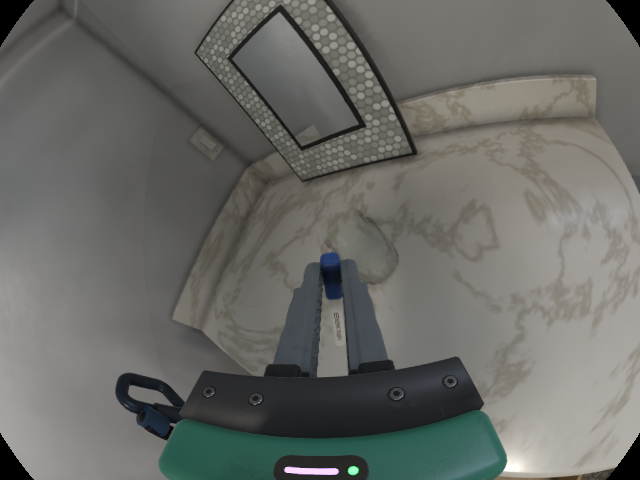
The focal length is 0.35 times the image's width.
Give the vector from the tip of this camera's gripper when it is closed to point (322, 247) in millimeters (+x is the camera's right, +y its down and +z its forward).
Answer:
(-3, -7, 324)

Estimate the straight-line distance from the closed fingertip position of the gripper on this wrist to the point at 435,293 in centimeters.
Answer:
21.0

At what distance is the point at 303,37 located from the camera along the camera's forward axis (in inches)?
12.27

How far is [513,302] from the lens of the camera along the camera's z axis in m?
0.210

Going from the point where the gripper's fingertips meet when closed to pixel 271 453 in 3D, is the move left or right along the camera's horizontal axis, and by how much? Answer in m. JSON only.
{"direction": "left", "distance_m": 0.019}

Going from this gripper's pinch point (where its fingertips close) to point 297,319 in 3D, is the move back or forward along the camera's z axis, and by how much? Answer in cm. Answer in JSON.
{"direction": "back", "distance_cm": 6.7}

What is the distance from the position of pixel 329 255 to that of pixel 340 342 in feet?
0.392

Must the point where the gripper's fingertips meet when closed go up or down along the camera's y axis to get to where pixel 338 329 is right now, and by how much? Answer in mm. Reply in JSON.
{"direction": "down", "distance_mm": 63}

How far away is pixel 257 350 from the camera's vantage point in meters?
0.447

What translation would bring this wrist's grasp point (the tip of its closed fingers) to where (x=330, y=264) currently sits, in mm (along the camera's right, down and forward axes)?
(-2, -7, -15)

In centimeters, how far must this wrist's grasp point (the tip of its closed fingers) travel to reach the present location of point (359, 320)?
7.5

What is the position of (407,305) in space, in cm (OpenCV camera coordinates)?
(13.1, 9.8, 31.1)

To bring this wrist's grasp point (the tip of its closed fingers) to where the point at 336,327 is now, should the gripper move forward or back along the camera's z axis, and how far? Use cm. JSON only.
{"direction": "forward", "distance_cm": 3.6}

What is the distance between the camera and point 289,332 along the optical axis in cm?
9.1

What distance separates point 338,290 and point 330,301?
18mm

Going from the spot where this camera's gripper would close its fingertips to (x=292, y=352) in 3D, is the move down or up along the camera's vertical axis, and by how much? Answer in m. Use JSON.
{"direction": "down", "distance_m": 0.020}

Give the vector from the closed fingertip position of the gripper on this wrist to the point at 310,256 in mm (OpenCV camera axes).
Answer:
(-30, 13, 333)

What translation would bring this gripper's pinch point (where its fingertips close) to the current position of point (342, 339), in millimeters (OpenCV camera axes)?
(15, 80, 52)

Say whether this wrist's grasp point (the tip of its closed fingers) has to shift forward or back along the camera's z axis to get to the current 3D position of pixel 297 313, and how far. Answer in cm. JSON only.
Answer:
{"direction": "back", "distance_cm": 6.3}
